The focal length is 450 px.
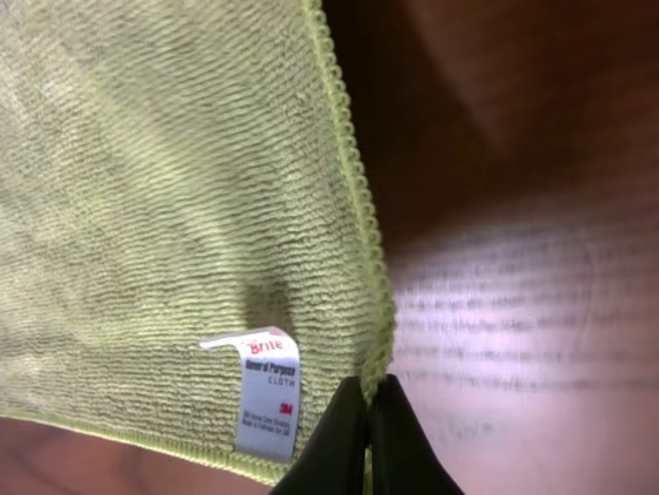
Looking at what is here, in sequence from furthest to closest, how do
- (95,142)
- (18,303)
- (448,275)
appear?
1. (18,303)
2. (95,142)
3. (448,275)

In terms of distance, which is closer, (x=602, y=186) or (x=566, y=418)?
(x=602, y=186)

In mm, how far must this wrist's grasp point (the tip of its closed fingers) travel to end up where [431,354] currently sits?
41

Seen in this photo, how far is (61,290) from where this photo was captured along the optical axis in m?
0.186

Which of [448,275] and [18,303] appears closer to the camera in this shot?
[448,275]

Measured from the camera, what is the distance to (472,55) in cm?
9.3

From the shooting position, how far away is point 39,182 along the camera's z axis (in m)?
0.164

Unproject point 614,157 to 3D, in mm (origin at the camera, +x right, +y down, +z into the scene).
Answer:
(61, -19, 89)

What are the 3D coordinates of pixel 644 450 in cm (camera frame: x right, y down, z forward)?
(8.6, 5.5, 11.4)

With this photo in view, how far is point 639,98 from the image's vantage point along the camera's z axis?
84 mm

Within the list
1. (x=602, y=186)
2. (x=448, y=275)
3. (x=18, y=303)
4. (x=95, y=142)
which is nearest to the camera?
(x=602, y=186)

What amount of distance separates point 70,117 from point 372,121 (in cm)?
9.8

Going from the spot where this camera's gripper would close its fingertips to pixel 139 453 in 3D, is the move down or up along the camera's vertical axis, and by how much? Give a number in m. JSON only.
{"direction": "down", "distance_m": 0.064}

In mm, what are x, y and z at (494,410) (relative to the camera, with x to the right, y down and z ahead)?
(49, 48, 128)

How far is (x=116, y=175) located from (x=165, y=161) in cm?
2.3

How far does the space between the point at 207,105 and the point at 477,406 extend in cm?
11.4

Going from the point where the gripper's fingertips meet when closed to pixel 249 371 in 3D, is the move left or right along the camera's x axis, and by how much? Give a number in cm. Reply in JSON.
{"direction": "left", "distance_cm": 3.3}

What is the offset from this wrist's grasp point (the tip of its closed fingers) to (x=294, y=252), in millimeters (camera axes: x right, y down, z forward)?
(-17, -33, 27)

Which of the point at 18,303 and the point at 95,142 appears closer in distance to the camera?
the point at 95,142

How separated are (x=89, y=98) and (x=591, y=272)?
0.147 metres

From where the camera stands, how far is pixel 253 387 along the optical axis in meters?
0.145

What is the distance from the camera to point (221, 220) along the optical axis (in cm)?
13.1

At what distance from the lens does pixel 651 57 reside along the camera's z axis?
8.0 cm

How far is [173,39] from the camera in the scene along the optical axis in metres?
0.117

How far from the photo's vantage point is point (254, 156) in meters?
0.118

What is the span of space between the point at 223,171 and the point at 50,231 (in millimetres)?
90

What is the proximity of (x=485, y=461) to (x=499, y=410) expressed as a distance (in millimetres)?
22
